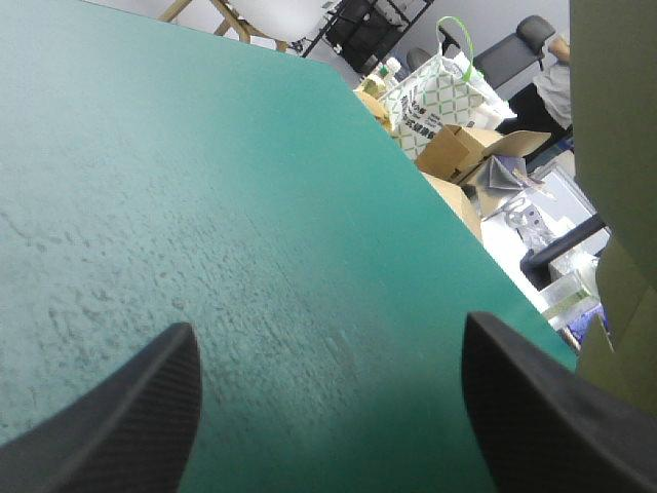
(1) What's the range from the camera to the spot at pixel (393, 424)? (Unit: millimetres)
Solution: About 417 mm.
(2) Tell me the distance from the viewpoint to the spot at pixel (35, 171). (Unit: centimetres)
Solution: About 35.3 cm.
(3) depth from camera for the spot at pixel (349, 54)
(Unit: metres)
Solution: About 4.932 m.
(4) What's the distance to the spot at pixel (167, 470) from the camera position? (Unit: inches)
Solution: About 3.9 in.
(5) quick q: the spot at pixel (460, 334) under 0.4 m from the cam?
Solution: No.
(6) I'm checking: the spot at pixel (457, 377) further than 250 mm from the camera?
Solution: Yes.
